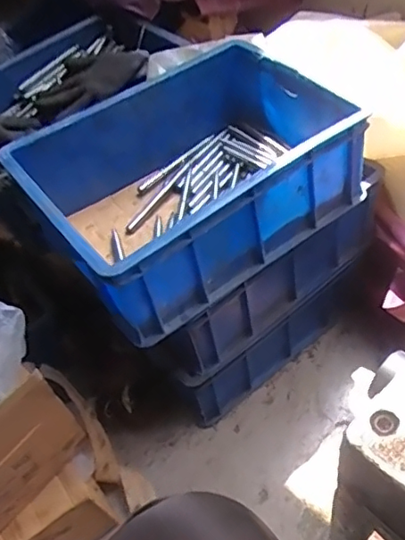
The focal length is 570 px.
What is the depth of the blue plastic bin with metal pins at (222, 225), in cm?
77.5
